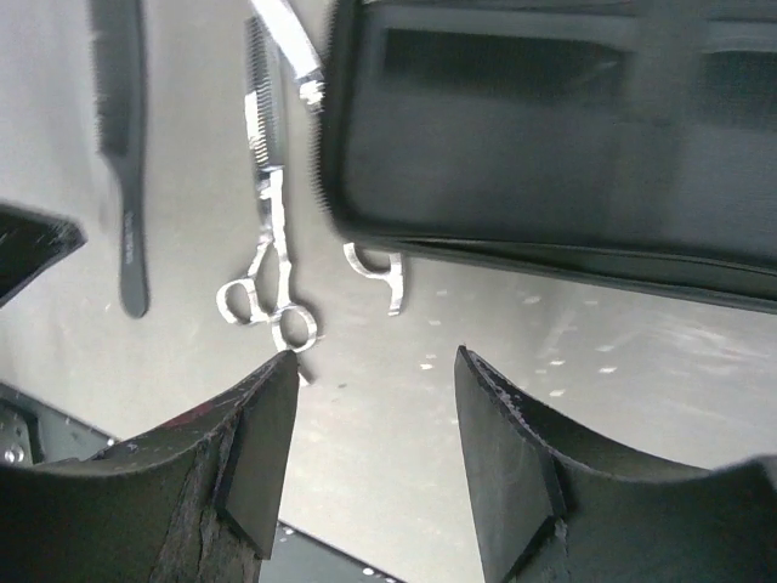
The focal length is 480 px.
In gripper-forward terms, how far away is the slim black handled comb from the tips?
0.17 meters

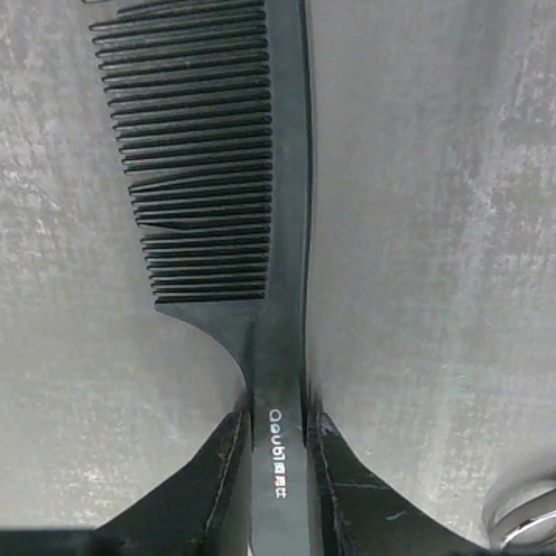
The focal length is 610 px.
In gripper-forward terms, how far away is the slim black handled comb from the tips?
0.02 meters

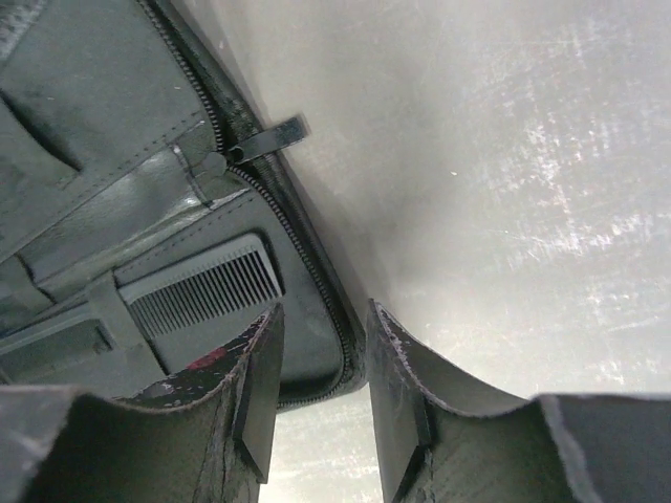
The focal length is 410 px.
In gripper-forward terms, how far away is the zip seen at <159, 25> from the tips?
0.07 meters

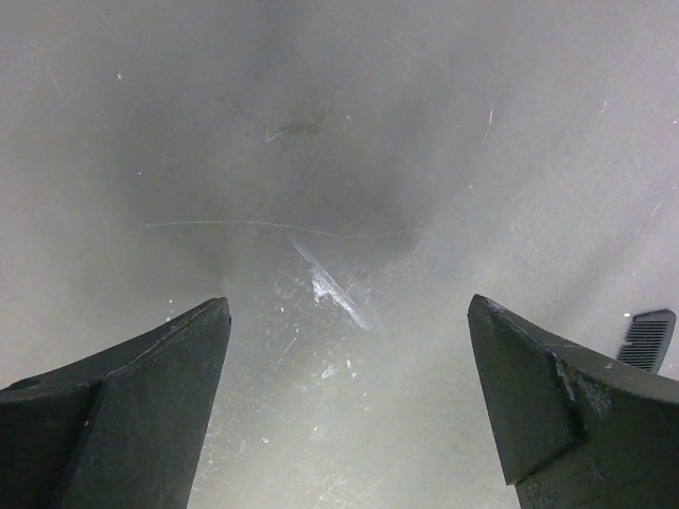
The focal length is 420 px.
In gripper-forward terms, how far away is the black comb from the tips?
0.04 meters

